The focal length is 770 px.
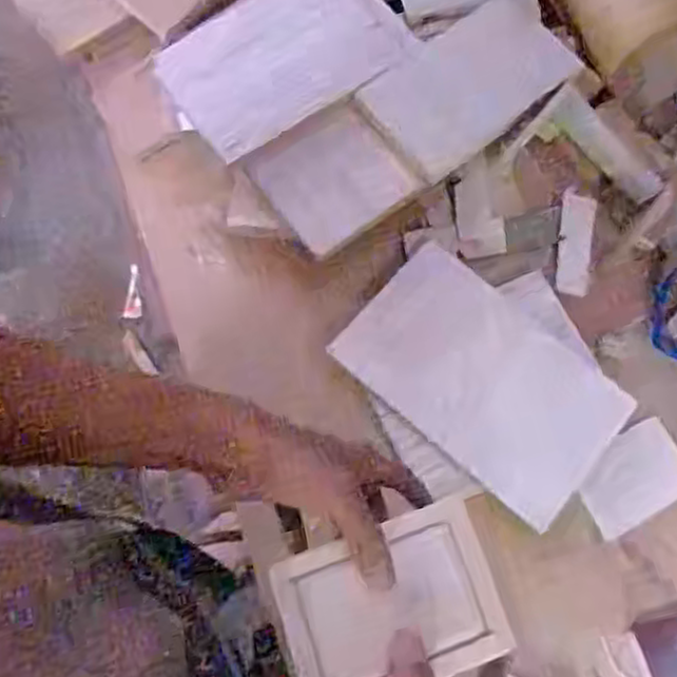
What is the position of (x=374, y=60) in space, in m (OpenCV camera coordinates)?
(0.032, -0.245, 0.665)

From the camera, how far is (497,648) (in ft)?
1.428

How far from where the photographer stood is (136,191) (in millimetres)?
684

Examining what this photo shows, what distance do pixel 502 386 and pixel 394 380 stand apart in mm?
91

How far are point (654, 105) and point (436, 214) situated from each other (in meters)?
0.253

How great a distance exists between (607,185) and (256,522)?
460mm

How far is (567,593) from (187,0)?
643 mm

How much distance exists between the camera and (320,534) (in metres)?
0.451

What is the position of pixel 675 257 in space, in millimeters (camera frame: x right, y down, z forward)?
(299, -72, 658)

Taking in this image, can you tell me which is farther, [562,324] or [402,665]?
[562,324]

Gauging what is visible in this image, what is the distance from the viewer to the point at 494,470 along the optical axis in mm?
609

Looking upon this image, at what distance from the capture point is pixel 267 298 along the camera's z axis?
66.3 centimetres

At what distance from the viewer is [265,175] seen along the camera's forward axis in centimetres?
66.9

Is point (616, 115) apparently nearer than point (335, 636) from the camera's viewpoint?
No

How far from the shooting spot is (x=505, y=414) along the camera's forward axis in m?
0.628

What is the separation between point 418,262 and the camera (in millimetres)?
656

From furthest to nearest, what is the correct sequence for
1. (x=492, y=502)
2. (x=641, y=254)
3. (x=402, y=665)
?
(x=641, y=254)
(x=492, y=502)
(x=402, y=665)

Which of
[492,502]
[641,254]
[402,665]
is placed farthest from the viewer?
[641,254]

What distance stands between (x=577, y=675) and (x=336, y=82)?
516 millimetres

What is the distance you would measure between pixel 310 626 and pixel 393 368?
0.244m

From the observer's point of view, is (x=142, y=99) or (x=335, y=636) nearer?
(x=335, y=636)

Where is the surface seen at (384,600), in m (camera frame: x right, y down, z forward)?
(0.027, 0.149, 0.444)

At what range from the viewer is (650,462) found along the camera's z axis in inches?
24.35
